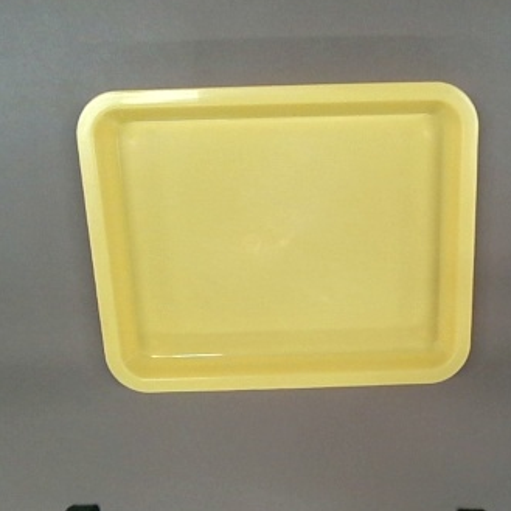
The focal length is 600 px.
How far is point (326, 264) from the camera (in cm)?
55.2
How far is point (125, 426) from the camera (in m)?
0.593
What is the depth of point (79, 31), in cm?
49.8
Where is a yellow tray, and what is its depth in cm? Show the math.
Pixel: (283, 233)
Edges: (90, 243), (474, 232)
Size in pixels = √((474 - 90)² + (243 - 232)²) = 384 px
Real size ≈ 33.1 cm
Distance = focal length × real size / size in pixels = 600 × 33.1 / 384 = 51.7 cm
